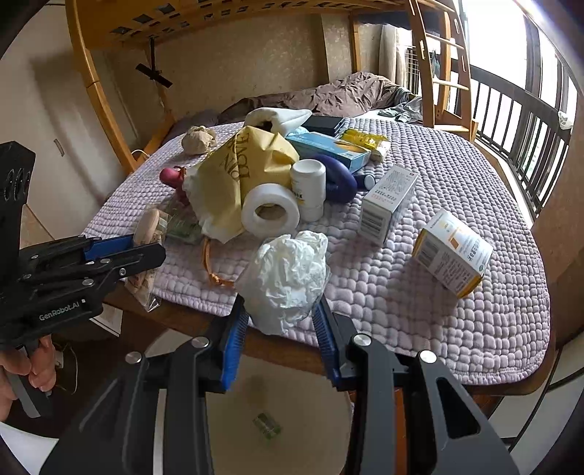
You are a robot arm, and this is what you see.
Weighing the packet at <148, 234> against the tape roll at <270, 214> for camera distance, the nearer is the packet.
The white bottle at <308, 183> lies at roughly 18 centimetres from the camera.
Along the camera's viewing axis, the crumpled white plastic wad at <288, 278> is 9 centimetres out.
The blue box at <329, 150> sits 22 centimetres from the camera.
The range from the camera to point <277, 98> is 158 centimetres.
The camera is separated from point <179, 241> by 22 centimetres.
